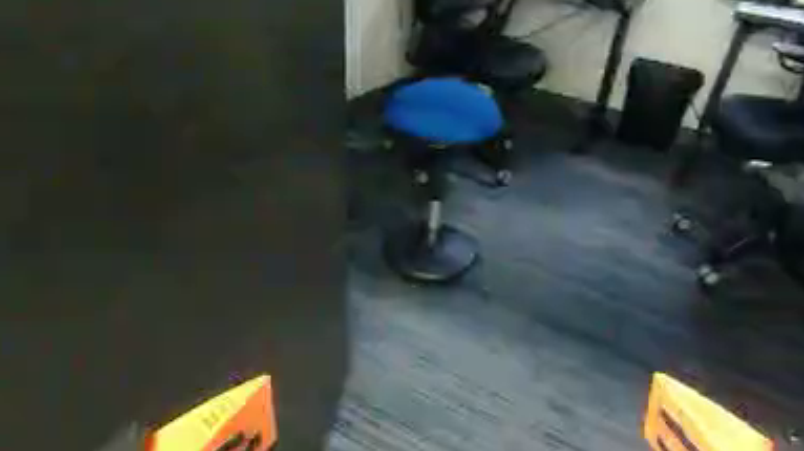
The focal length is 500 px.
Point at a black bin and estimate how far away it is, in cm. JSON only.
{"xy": [662, 87], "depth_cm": 260.1}
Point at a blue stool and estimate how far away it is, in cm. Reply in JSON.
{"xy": [433, 116], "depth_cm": 132.4}
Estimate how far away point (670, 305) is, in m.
1.681
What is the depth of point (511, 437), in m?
1.212
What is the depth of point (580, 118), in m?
3.033
